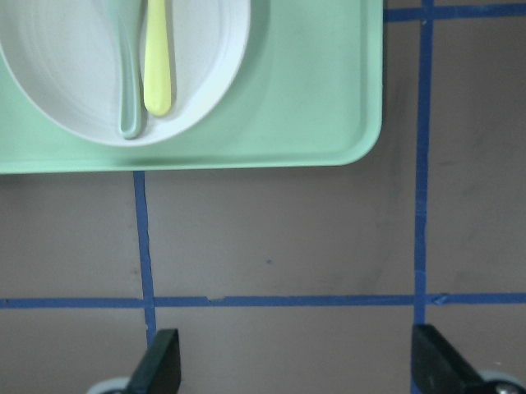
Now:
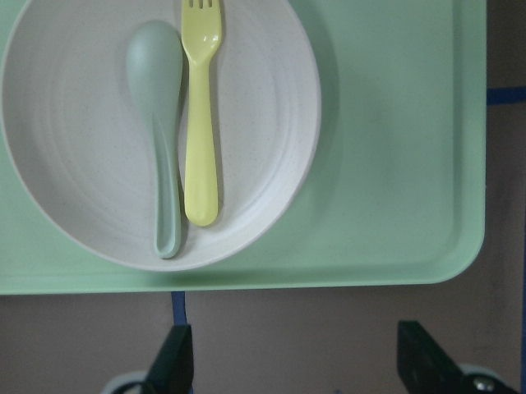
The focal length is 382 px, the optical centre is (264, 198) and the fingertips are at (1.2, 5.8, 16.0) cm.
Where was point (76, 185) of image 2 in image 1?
[55, 79]
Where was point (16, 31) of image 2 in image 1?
out of view
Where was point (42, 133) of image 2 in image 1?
[27, 34]
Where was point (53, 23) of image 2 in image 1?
out of view
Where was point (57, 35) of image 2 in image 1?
out of view
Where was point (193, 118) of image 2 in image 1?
[151, 23]
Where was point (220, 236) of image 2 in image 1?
[172, 122]
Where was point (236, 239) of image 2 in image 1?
[184, 121]
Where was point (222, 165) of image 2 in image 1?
[175, 65]
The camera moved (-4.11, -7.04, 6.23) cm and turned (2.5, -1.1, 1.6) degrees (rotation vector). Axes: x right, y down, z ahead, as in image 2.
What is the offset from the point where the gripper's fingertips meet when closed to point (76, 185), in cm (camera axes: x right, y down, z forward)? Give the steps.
Same point in image 1: (55, 79)
Lens distortion: small
With the camera's turn undone = (55, 79) rotated by (-2.5, 1.1, -1.6) degrees = (64, 104)
Parallax in y = 104 − 185 = -81 px
Pixels from centre = 104 − 198 = -94 px
Depth = (focal length × move down − pixels from centre × move ahead) / parallax = (382 × (-7.04) − (-94) × 6.23) / (-81) = (-2689.28 − (-585.62)) / (-81) = -2103.66 / (-81) = 26.0 cm
Right of the camera = (x − centre x) × depth / focal length = (76 − 264) × 26.0 / 382 = -12.8 cm
Down from the camera = (y − centre y) × depth / focal length = (185 − 198) × 26.0 / 382 = -0.9 cm
From the fingertips = (right, down, depth) − fingertips = (-12.8, -0.9, 26.0) − (1.2, 5.8, 16.0) = (-14.0, -6.7, 10.0) cm
Between the fingers? no
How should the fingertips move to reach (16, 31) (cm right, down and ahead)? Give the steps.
Same point in image 1: out of view, so can't triangulate
Estimated depth ≈ 23.3 cm
Right of the camera = (x − centre x) × depth / focal length = (16 − 264) × 23.3 / 382 = -15.1 cm
Down from the camera = (y − centre y) × depth / focal length = (31 − 198) × 23.3 / 382 = -10.2 cm
From the fingertips = (right, down, depth) − fingertips = (-15.1, -10.2, 23.3) − (1.2, 5.8, 16.0) = (-16.3, -16.0, 7.3) cm
Between the fingers? no
